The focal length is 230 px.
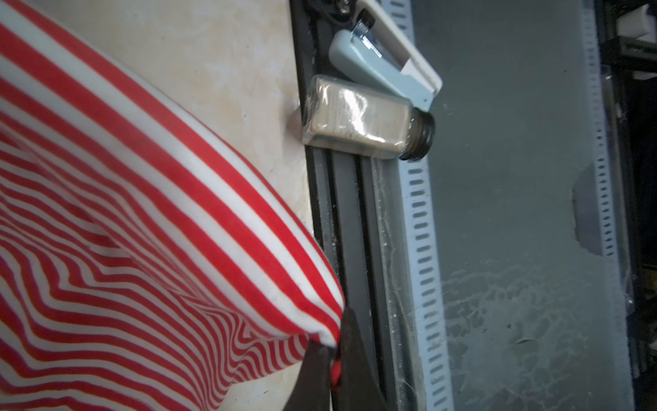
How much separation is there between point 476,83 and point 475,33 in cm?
6.0

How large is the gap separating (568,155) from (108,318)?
553 mm

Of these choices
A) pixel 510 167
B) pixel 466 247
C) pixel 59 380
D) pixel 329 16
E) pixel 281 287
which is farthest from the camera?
pixel 510 167

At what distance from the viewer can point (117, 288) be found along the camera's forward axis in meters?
0.143

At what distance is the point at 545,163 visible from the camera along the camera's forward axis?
1.069 feet

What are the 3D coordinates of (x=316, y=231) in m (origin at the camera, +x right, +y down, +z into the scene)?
(-0.013, 0.028, 0.209)

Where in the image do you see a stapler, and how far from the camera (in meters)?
(384, 67), 0.198 meters

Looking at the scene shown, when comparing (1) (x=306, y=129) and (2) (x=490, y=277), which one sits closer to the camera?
(1) (x=306, y=129)

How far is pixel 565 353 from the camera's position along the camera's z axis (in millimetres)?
325

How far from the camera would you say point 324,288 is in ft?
0.264

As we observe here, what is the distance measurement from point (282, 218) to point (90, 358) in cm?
17.0

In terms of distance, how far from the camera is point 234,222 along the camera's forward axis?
0.242 feet

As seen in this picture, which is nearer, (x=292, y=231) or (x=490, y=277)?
(x=292, y=231)

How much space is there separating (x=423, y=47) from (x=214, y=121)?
0.767 ft

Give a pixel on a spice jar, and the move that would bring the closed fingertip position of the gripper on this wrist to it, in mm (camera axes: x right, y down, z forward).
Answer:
[363, 121], offset (26, -106, 83)

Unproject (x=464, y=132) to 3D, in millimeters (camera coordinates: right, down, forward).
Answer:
(158, -73, 273)

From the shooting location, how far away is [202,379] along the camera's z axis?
0.511 ft

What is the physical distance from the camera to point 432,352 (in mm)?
245

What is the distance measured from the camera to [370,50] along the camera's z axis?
19.5cm
